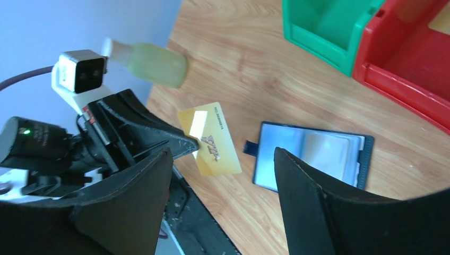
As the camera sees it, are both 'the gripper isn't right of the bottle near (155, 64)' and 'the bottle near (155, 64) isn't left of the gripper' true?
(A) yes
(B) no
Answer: B
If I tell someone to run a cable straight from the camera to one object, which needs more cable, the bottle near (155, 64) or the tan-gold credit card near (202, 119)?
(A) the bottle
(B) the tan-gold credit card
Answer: A
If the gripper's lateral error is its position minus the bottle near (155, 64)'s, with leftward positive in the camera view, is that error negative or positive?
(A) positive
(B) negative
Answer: B
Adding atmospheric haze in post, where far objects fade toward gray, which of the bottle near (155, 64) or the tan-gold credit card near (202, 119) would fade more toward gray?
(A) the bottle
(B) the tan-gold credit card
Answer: A
